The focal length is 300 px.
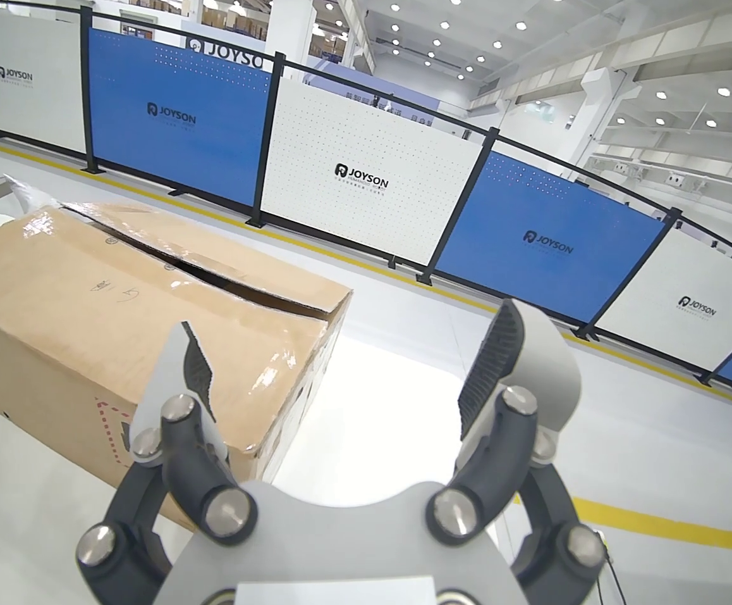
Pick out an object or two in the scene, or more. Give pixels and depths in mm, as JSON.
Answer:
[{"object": "box", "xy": [131, 330], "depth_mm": 221}]

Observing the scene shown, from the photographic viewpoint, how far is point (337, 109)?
6.561 feet

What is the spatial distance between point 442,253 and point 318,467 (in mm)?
2269

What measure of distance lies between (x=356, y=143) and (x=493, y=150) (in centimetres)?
93.8

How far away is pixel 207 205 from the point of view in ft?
7.88

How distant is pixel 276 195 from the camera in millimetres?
2334

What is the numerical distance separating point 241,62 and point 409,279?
1931mm

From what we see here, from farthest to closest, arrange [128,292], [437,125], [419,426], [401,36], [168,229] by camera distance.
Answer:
[401,36]
[437,125]
[419,426]
[168,229]
[128,292]

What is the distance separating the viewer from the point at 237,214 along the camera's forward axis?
243.1 cm

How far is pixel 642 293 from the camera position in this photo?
2.42 metres

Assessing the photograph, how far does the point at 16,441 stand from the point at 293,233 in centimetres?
231.3

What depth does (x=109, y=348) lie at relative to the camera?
20.7 centimetres

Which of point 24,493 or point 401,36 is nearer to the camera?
point 24,493

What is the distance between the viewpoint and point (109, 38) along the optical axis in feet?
6.07

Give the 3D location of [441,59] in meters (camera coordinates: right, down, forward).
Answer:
(1.920, -6.148, 7.472)

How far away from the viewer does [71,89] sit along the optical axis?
2.04 metres

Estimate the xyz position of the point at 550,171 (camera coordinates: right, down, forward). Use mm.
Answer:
(1306, -904, 2134)

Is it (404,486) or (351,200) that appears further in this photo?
(351,200)
